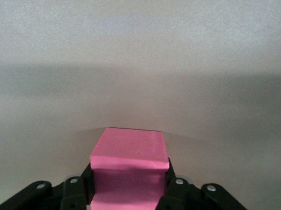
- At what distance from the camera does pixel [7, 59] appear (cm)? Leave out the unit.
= 16
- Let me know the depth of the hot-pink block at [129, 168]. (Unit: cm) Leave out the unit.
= 13
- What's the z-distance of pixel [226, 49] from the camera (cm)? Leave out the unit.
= 15
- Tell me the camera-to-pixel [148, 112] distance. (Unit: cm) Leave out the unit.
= 18
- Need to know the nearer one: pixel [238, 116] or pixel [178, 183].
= pixel [178, 183]
